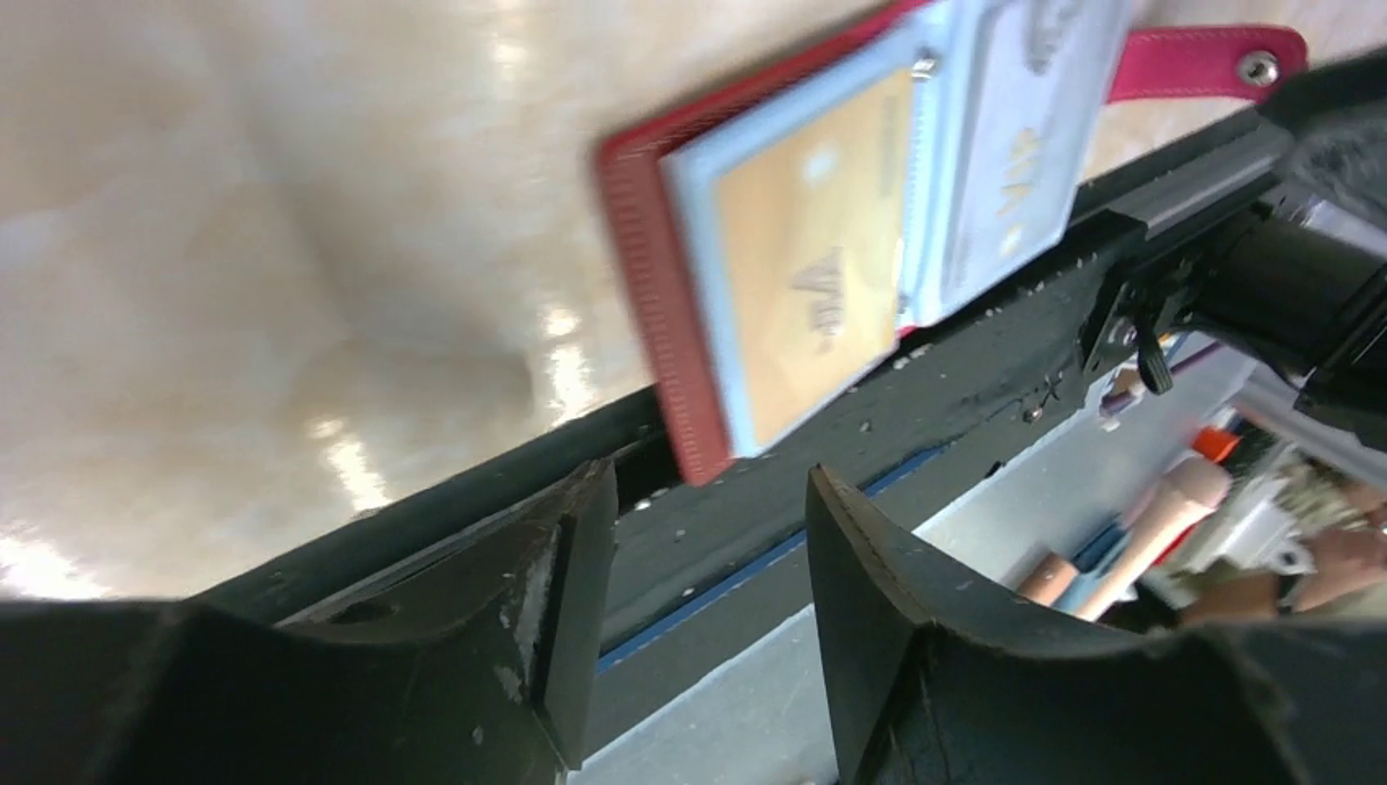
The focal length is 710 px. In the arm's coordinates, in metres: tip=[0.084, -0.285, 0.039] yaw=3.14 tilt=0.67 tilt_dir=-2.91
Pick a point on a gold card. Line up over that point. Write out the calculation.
Gold card: pixel (812, 197)
Going straight down, the gripper lands at: (615, 395)
Error right in the image ≈ 0.043 m
Error up in the image ≈ 0.045 m
Image right, in the arm's axes = (cos(yaw), sin(yaw)) = (cos(3.14), sin(3.14)) = (-1.000, 0.002)
Image up, in the arm's axes = (-sin(yaw), cos(yaw)) = (-0.002, -1.000)
Move = error right × image right + error up × image up = 0.043 × (-1.000, 0.002) + 0.045 × (-0.002, -1.000) = (-0.043, -0.045) m
Goal = tip + move = (0.084, -0.285) + (-0.043, -0.045) = (0.041, -0.330) m
Distance to move = √((-0.043)² + (-0.045)²) = 0.062 m
Lined up to begin with (within 0.02 m)? 0.062 ≥ 0.02, so no
